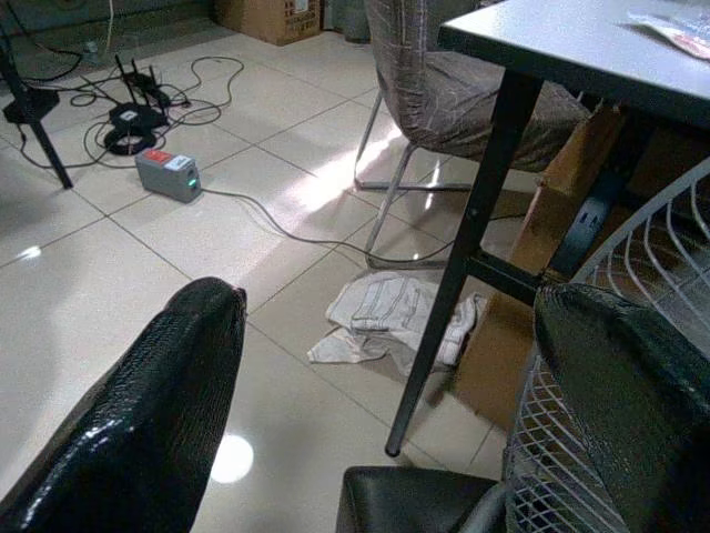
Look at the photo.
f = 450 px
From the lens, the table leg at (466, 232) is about 50.6cm away.
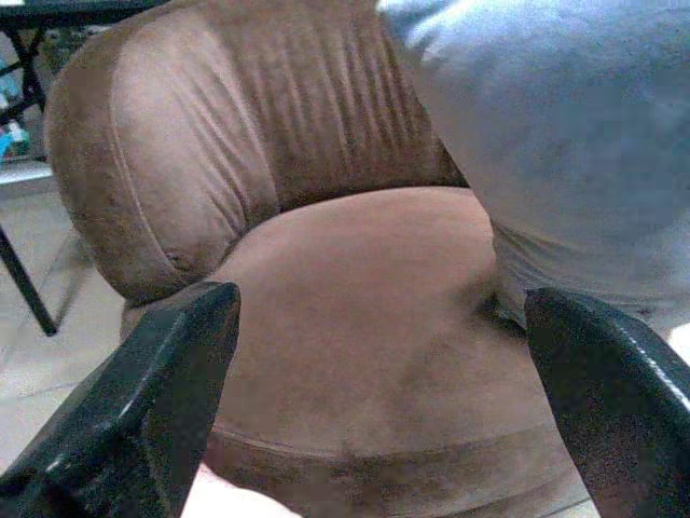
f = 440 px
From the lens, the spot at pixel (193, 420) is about 7.7cm away.
